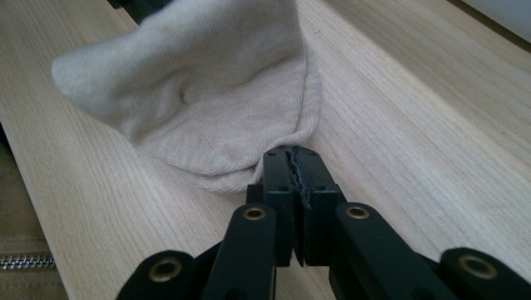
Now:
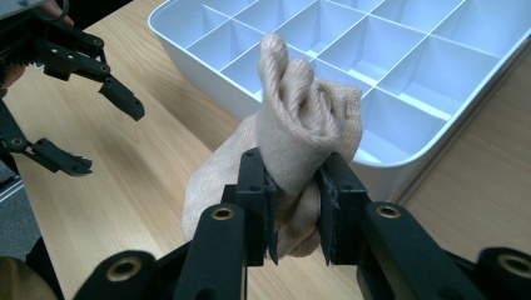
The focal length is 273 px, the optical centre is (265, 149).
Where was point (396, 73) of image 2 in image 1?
out of view
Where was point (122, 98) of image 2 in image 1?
out of view
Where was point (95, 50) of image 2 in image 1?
moved
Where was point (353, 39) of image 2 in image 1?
out of view
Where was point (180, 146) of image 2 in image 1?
out of view
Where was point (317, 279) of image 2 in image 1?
[485, 179]
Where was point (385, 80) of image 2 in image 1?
out of view
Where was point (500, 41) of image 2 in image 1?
out of view
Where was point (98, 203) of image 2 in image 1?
[75, 26]
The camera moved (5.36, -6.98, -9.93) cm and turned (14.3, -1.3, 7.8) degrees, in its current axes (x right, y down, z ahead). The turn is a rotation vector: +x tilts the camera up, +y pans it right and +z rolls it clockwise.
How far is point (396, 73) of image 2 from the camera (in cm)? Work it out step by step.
Same point in image 1: out of view, so can't triangulate
Depth by eye: about 23.4 cm
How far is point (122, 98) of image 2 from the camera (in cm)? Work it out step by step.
Same point in image 1: out of view, so can't triangulate
Depth by eye: about 23.0 cm
